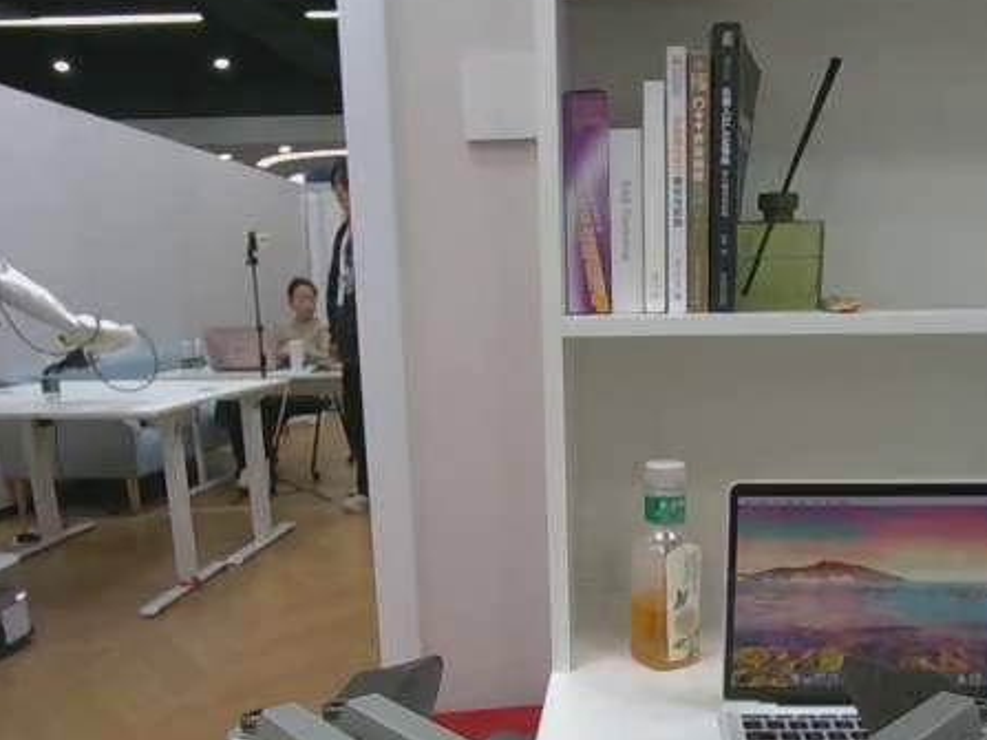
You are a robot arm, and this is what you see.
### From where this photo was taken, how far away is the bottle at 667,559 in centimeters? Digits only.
82.7

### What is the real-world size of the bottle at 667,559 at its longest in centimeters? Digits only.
20.3

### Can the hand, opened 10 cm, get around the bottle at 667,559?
yep

